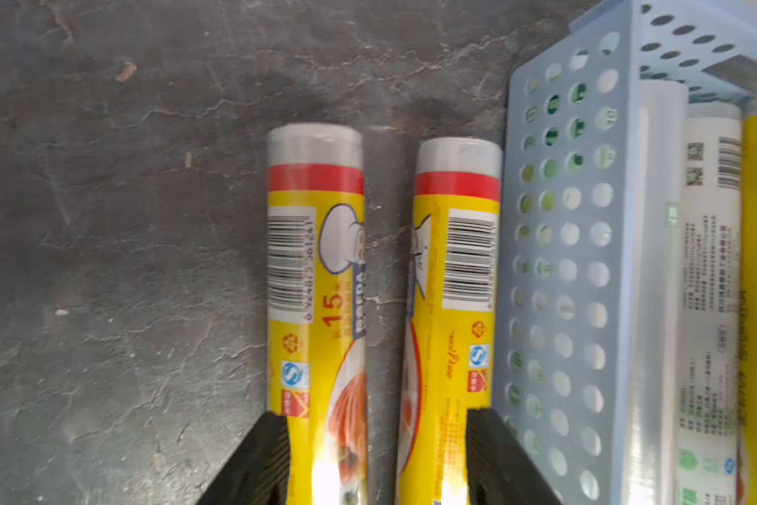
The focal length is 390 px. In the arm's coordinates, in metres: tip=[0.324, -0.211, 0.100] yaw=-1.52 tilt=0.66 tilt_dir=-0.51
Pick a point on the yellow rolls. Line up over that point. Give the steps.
Yellow rolls: at (328, 336)
Spot straight below the gripper: (316, 374)
Offset right in the image ≈ 0.004 m
Offset up in the image ≈ 0.013 m
Image right, in the arm's axes = (cos(yaw), sin(yaw)) = (cos(-1.52), sin(-1.52)) = (0.051, -0.999)
Image up, in the arm's axes = (-sin(yaw), cos(yaw)) = (0.999, 0.051)
Move = offset right × image right + offset up × image up = 0.004 × (0.051, -0.999) + 0.013 × (0.999, 0.051) = (0.013, -0.003) m
New position = tip + move = (0.324, -0.211) + (0.013, -0.003) = (0.337, -0.214) m
Length of the move = √(0.013² + (-0.003)²) = 0.013 m
Lined up before moving (within 0.02 m)? 0.013 < 0.02, so yes
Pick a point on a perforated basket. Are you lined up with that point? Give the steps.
Perforated basket: at (566, 262)
Spot straight below the gripper: (316, 374)
Offset right in the image ≈ 0.103 m
Offset up in the image ≈ 0.038 m
Image right, in the arm's axes = (cos(yaw), sin(yaw)) = (cos(-1.52), sin(-1.52)) = (0.051, -0.999)
Image up, in the arm's axes = (-sin(yaw), cos(yaw)) = (0.999, 0.051)
Move = offset right × image right + offset up × image up = 0.103 × (0.051, -0.999) + 0.038 × (0.999, 0.051) = (0.043, -0.101) m
New position = tip + move = (0.324, -0.211) + (0.043, -0.101) = (0.367, -0.312) m
Length of the move = √(0.043² + (-0.101)²) = 0.110 m
Lined up (within 0.02 m)? 0.110 ≥ 0.02, so no
